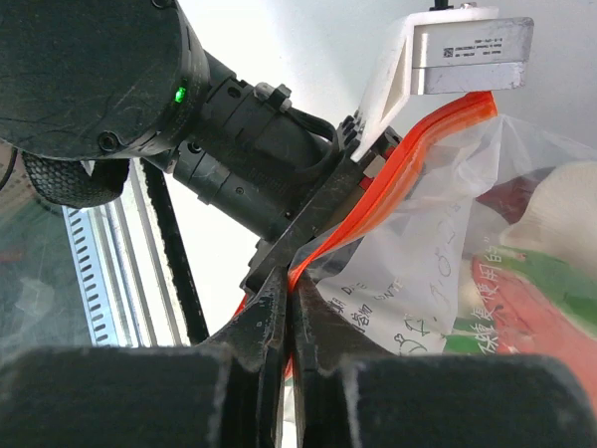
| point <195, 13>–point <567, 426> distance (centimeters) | 42.6 |
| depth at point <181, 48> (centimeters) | 9.4 |
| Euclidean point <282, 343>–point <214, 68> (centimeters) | 12.9 |
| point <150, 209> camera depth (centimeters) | 38.6 |
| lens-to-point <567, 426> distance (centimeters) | 3.1 |
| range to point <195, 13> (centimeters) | 37.5 |
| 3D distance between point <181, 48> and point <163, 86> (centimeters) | 1.0 |
